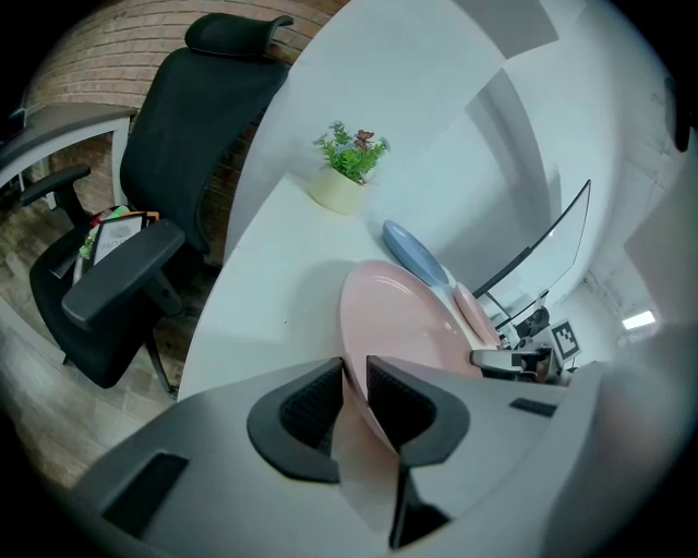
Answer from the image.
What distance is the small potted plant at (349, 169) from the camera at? 295 mm
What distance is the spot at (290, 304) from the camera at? 139 mm
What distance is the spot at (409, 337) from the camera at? 186 mm
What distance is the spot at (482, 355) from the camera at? 187 mm
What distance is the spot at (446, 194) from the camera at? 668 mm
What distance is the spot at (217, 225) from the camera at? 591 mm
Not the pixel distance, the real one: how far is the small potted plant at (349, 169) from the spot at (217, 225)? 661 mm
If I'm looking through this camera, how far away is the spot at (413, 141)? 356 mm
